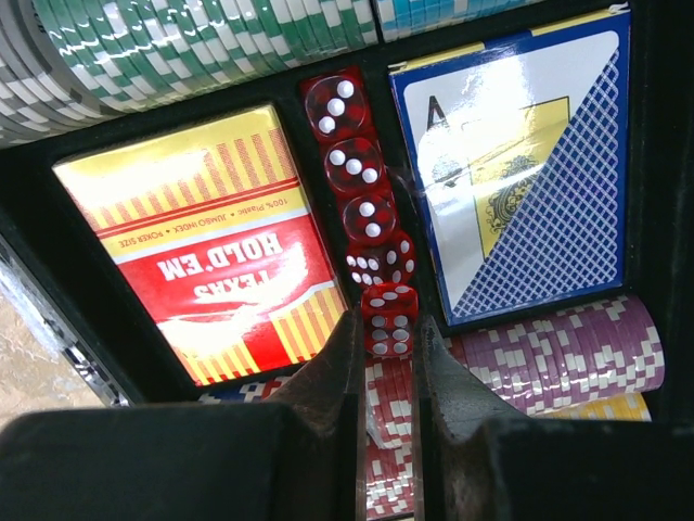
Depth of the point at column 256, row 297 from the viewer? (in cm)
16.3 cm
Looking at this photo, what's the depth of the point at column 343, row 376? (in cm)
9.2 cm
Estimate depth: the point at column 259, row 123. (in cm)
13.3 cm
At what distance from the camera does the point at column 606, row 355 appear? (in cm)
15.5 cm
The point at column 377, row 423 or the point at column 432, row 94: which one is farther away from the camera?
the point at column 377, row 423
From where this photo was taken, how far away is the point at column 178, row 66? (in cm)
11.0 cm
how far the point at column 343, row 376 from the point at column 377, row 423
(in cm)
8.7 cm
